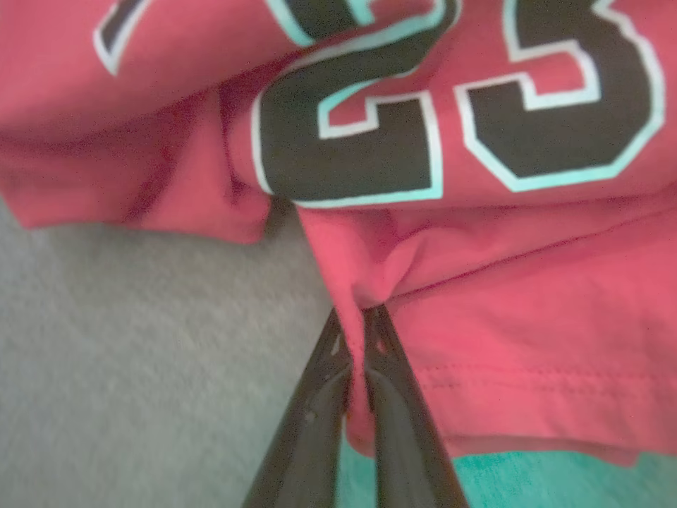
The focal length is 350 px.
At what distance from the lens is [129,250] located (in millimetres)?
120

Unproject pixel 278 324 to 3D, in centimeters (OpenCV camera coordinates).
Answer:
(-1.9, 2.3, 11.0)

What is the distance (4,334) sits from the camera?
4.70 inches

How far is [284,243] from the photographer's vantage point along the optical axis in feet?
0.381

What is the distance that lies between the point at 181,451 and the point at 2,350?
0.075 m

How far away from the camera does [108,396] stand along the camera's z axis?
0.362ft

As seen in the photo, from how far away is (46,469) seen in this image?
0.353ft

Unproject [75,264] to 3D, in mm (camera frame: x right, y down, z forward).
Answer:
(-91, 4, 122)

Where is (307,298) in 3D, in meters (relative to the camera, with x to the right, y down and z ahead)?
(-0.010, 0.014, 0.111)

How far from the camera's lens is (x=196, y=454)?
0.340 ft

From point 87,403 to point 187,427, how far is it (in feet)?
0.116

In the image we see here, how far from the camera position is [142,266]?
0.118m

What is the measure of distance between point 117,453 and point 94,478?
1.1cm

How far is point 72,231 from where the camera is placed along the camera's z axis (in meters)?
0.125

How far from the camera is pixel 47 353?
0.381 ft

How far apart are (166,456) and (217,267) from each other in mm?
61

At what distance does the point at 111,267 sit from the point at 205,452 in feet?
0.226

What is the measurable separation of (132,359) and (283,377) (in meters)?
0.050
